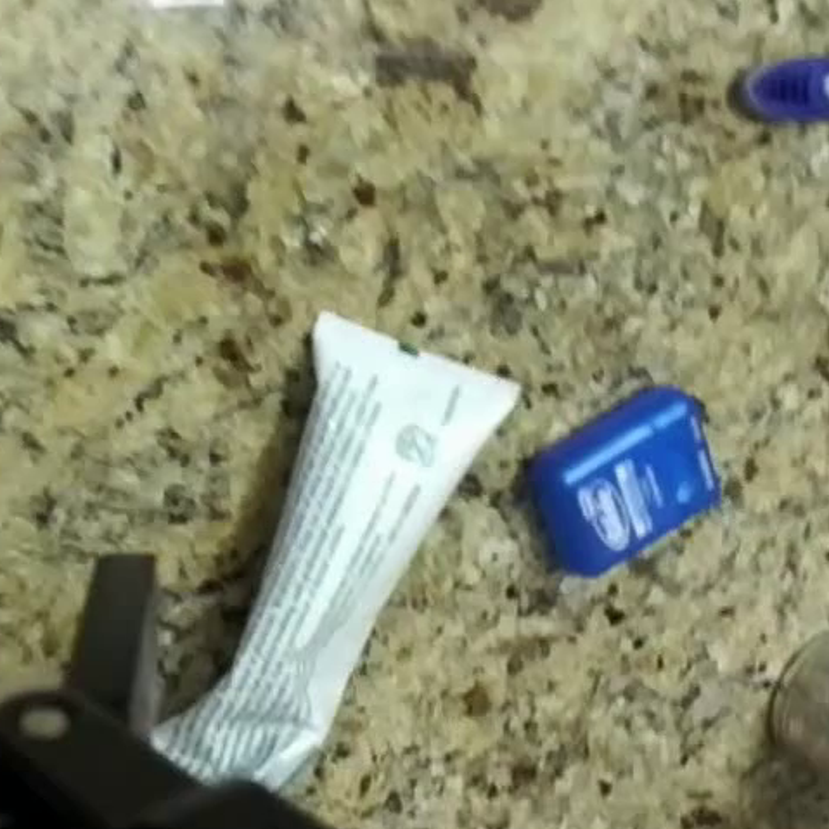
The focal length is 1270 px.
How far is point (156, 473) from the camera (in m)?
0.319
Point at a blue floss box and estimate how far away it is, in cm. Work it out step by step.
Position in the image: (627, 481)
Edge pixels: (540, 534), (703, 433)
Size in pixels = √((703 - 540)² + (534 - 433)²) = 192 px
Actual size ≈ 5.6 cm
Distance from the camera = focal length × actual size / size in pixels = 1270 × 5.6 / 192 = 37.0 cm
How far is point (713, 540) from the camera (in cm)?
39.7
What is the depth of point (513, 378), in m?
0.350
